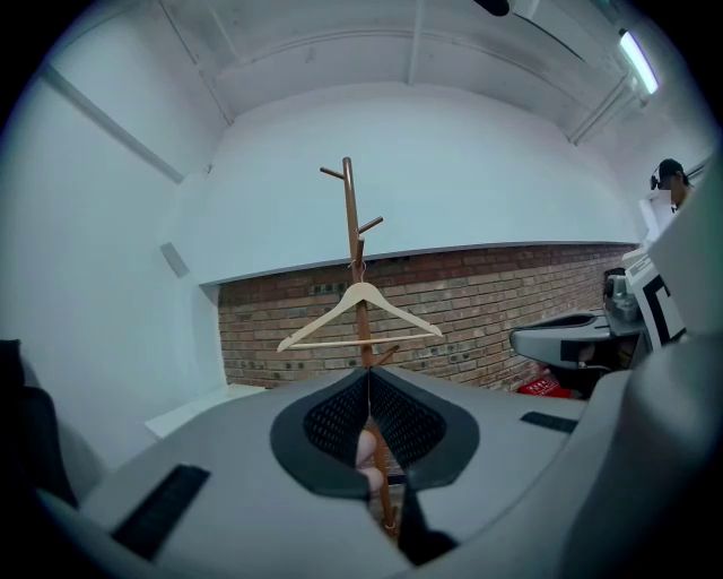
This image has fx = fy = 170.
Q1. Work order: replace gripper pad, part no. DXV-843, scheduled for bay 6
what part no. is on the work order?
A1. The part number is DXV-843.

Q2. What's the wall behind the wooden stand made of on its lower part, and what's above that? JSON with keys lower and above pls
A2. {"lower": "brick", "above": "plain white wall"}

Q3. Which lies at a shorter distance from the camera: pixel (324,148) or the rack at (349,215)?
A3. The rack at (349,215) is in front.

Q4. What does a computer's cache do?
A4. It keeps frequently used data close at hand so it can be accessed faster.

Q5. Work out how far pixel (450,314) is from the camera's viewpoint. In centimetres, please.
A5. It's roughly 84.1 centimeters from the lens.

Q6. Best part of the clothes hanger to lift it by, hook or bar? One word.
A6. Hook

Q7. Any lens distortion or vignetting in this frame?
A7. Yes, it has strong fisheye distortion and the corners are dark.

